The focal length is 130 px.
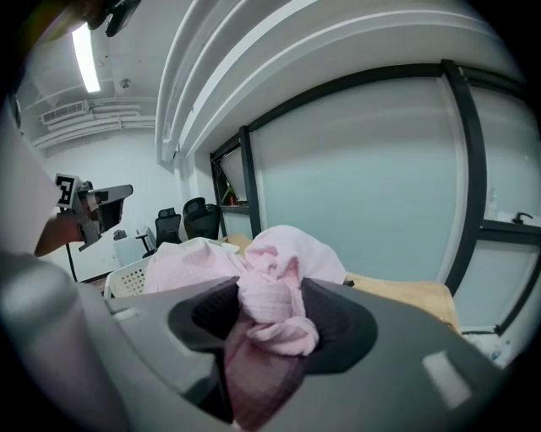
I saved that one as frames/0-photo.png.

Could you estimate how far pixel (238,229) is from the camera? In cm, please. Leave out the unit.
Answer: 187.7
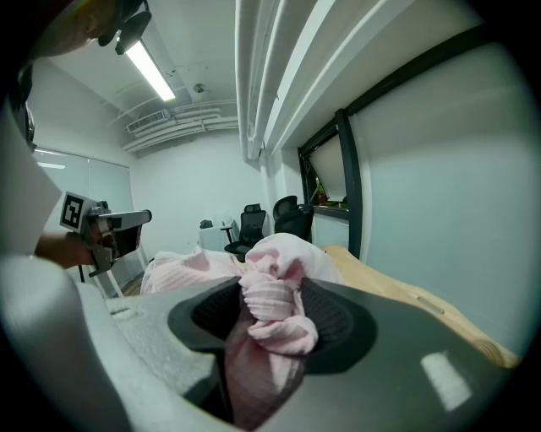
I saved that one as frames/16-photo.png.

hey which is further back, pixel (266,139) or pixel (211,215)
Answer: pixel (211,215)
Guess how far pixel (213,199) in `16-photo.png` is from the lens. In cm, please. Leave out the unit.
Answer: 274.6
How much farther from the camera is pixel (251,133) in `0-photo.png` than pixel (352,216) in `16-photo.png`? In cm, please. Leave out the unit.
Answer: 24.3
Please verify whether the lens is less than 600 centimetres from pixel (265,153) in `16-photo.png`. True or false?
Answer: true
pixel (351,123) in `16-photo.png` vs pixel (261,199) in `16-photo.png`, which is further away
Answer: pixel (261,199) in `16-photo.png`
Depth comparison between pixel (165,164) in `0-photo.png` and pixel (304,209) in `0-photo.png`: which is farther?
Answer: pixel (165,164) in `0-photo.png`
